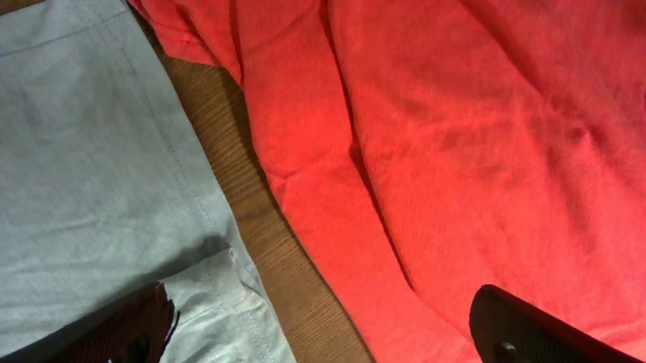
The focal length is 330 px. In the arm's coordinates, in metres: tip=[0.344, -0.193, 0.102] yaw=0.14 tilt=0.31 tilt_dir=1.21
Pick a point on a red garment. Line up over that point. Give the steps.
Red garment: at (454, 107)
Spot straight below the gripper: (294, 213)
Gap right in the image ≈ 0.099 m
Gap up in the image ≈ 0.063 m
Image right, in the arm's axes = (cos(yaw), sin(yaw)) = (cos(0.14), sin(0.14)) = (0.990, 0.140)
Image up, in the arm's axes = (-sin(yaw), cos(yaw)) = (-0.140, 0.990)
Move = gap right × image right + gap up × image up = 0.099 × (0.990, 0.140) + 0.063 × (-0.140, 0.990) = (0.089, 0.076) m
Target = tip + move = (0.344, -0.193) + (0.089, 0.076) = (0.433, -0.117) m
Distance to move = √(0.089² + 0.076²) = 0.117 m
Lined up to begin with (within 0.02 m)? 0.117 ≥ 0.02, so no
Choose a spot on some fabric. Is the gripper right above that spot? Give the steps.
Fabric: at (117, 222)
Spot straight below the gripper: (294, 213)
Gap right in the image ≈ -0.101 m
Gap up in the image ≈ -0.005 m
Image right, in the arm's axes = (cos(yaw), sin(yaw)) = (cos(0.14), sin(0.14)) = (0.990, 0.140)
Image up, in the arm's axes = (-sin(yaw), cos(yaw)) = (-0.140, 0.990)
Move = gap right × image right + gap up × image up = -0.101 × (0.990, 0.140) + (-0.005) × (-0.140, 0.990) = (-0.099, -0.019) m
Target = tip + move = (0.344, -0.193) + (-0.099, -0.019) = (0.245, -0.212) m
Distance to move = √((-0.099)² + (-0.019)²) = 0.101 m
Lined up (within 0.02 m)? 0.101 ≥ 0.02, so no
